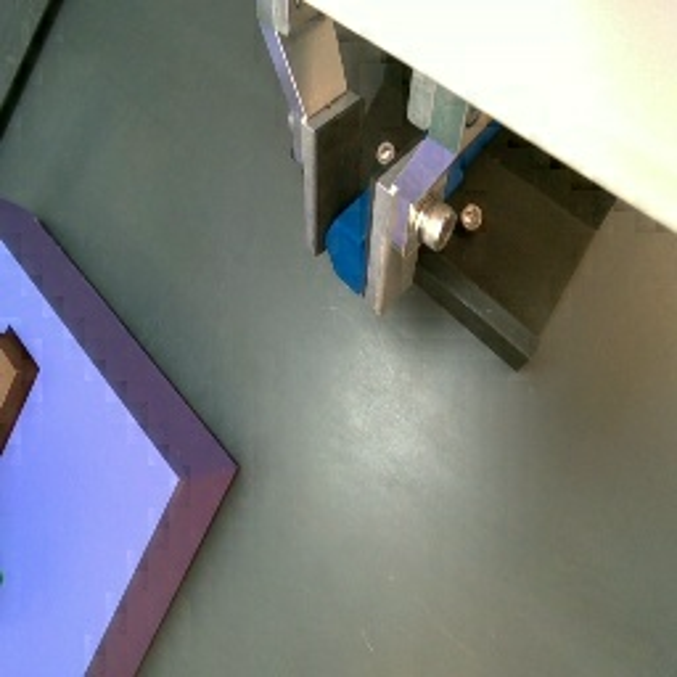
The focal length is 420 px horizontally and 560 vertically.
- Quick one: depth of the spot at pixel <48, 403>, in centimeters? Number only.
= 21.6
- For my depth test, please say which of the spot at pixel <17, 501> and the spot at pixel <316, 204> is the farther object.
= spot at pixel <17, 501>
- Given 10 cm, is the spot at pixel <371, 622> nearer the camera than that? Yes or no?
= no
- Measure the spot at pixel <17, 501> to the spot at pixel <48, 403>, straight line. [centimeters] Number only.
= 4.3
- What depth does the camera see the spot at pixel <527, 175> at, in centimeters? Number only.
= 19.2
